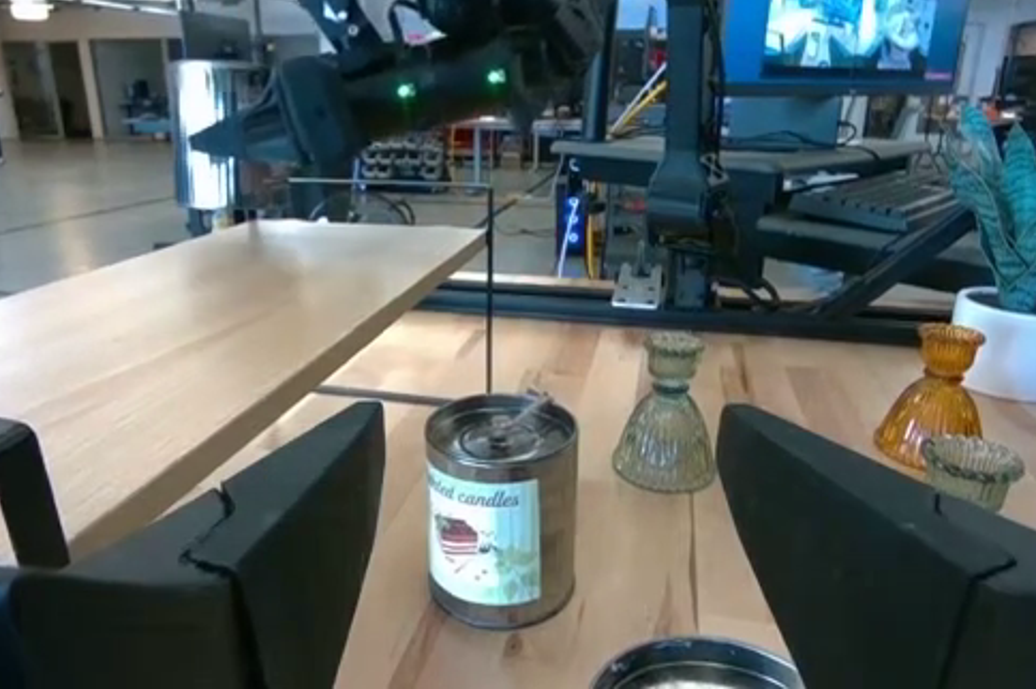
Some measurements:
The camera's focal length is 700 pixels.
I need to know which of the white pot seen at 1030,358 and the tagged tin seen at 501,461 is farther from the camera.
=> The white pot.
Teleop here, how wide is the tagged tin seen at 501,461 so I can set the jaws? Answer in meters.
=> Around 0.066 meters.
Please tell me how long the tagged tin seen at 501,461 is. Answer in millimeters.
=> Around 107 millimeters.
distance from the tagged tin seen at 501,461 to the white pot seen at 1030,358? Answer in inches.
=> Around 20.0 inches.
